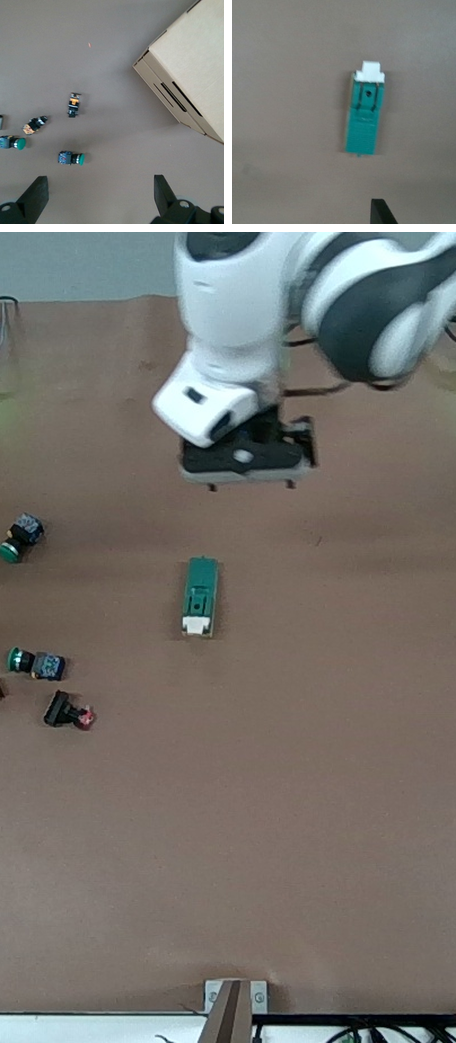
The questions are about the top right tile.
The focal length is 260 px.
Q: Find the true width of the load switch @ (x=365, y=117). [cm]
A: 4.4 centimetres, roughly.
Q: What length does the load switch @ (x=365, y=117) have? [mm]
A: Somewhere around 138 millimetres.
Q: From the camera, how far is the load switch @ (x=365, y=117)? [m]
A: 0.380 metres from the camera.
